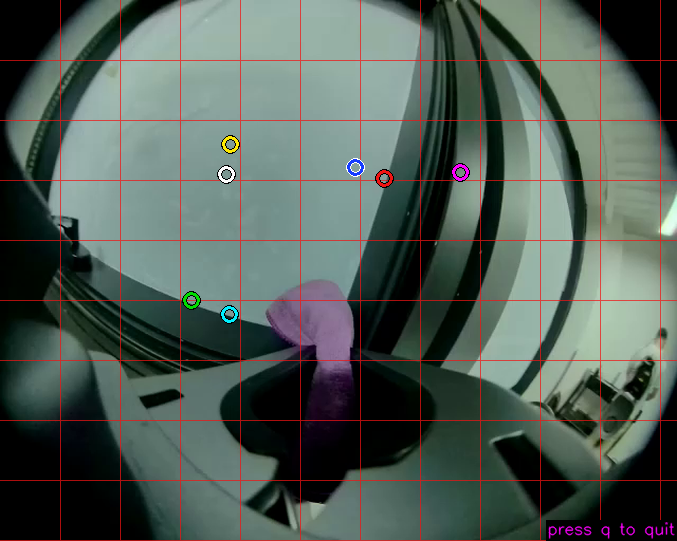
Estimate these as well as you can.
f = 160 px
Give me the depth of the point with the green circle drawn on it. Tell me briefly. Roughly 13.6 cm.
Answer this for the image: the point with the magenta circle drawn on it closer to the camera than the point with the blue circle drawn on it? yes
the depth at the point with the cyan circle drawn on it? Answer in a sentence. That's 14.8 cm.
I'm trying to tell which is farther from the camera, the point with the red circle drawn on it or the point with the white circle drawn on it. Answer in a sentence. That would be the point with the red circle drawn on it.
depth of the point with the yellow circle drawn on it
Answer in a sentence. I'd say 11.4 cm.
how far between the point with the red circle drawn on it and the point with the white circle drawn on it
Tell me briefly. roughly 15.8 cm
